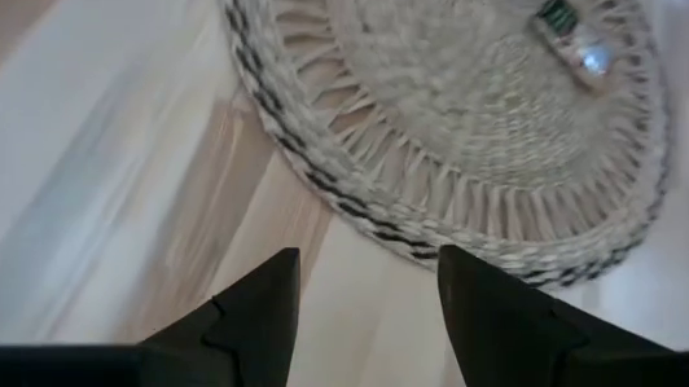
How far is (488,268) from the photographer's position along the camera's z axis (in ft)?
0.295

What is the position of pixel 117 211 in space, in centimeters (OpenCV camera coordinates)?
(-10.0, 0.8, 18.0)

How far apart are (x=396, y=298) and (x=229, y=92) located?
13.7 centimetres

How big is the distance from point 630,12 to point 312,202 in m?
0.344

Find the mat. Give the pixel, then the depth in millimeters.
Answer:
(486,126), 270 millimeters

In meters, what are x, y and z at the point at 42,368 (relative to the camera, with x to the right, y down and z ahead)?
(-0.025, 0.014, 0.034)

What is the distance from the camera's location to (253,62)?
0.731 ft

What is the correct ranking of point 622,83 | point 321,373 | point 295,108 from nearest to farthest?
point 321,373, point 295,108, point 622,83

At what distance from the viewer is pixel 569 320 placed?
6.7cm

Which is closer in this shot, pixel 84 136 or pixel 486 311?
pixel 486 311

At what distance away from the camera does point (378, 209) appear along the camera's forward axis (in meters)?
0.226

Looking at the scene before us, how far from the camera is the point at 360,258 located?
217 millimetres

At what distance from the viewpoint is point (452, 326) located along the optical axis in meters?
0.096

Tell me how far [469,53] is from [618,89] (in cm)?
14.0

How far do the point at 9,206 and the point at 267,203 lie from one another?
106mm

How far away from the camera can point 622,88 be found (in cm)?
33.3

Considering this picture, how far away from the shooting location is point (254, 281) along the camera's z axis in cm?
8.3

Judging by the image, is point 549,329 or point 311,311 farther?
point 311,311
